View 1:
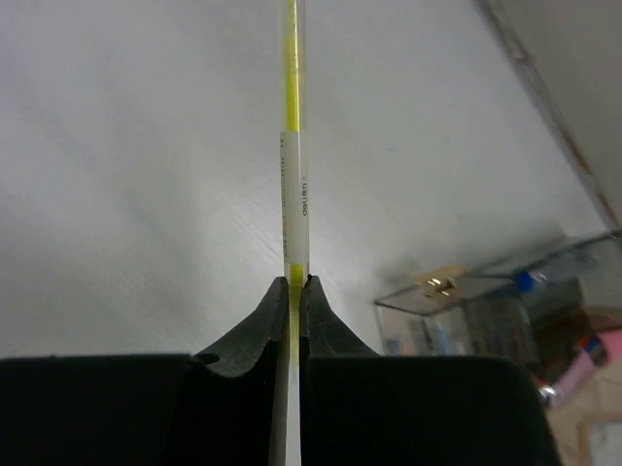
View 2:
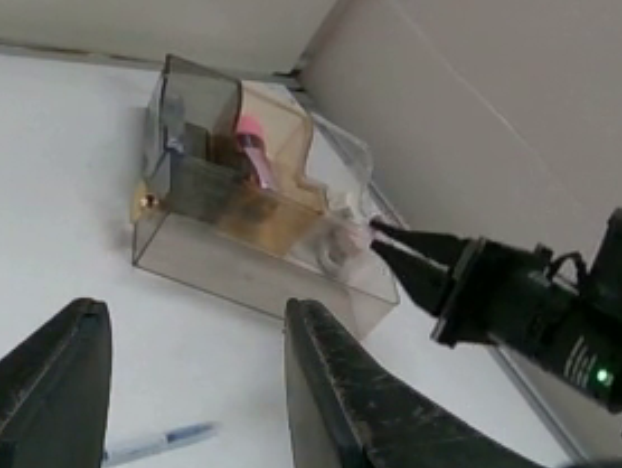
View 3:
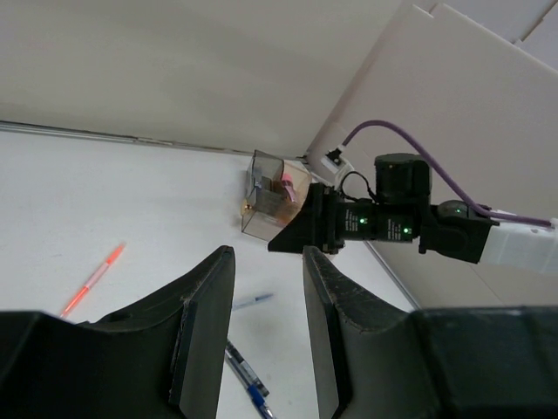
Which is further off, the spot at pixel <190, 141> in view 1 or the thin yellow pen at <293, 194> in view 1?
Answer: The spot at pixel <190, 141> in view 1.
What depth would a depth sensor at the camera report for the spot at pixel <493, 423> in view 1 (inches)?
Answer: Around 1.2 inches.
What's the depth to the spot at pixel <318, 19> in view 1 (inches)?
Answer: Around 11.3 inches.
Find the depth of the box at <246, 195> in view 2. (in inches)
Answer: Around 30.4 inches.
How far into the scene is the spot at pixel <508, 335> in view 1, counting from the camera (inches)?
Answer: Around 11.0 inches.
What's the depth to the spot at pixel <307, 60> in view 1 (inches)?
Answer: Around 11.2 inches.
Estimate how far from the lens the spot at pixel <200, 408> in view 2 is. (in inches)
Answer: Around 24.8 inches.
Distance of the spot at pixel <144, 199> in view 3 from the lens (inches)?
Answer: Around 24.9 inches.
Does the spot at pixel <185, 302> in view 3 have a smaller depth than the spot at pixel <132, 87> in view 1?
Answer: Yes.
